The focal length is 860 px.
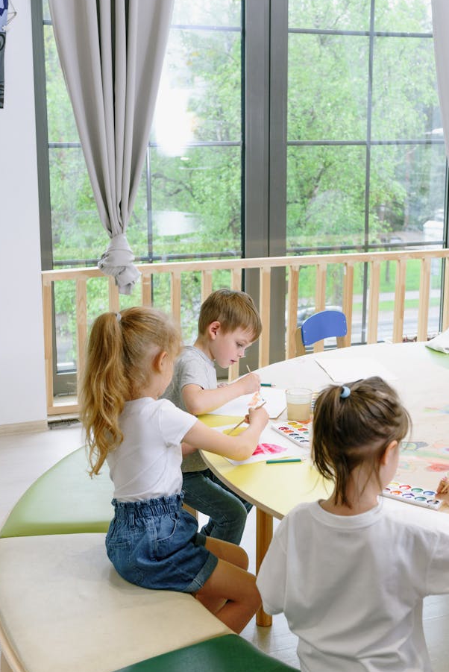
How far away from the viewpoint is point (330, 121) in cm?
434

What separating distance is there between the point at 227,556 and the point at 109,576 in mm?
364

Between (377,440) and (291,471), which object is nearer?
(377,440)

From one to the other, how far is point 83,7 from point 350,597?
2.96 meters

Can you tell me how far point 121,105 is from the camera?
3.68 metres

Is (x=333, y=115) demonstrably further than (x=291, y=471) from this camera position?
Yes

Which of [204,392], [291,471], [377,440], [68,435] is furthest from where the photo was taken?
[68,435]

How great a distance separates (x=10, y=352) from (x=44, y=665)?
2.34 metres

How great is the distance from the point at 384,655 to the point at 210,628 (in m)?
0.44

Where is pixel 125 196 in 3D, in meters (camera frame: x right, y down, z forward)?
(-0.44, -0.62, 3.80)

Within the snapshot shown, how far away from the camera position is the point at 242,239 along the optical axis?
4.34 meters

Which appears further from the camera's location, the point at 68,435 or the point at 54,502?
the point at 68,435

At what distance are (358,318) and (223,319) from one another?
2.47 m

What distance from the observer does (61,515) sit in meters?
2.20

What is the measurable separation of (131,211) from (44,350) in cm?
74

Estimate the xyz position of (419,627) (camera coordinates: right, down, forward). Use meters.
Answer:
(0.32, 0.48, 1.42)

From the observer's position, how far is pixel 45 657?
63.7 inches

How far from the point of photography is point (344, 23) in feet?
14.0

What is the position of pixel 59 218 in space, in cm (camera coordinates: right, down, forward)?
(-77, -55, 398)

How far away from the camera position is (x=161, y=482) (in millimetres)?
1852

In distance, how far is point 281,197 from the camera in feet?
14.2

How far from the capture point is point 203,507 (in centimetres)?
232

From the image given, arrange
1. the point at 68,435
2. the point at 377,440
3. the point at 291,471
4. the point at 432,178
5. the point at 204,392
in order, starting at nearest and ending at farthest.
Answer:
1. the point at 377,440
2. the point at 291,471
3. the point at 204,392
4. the point at 68,435
5. the point at 432,178
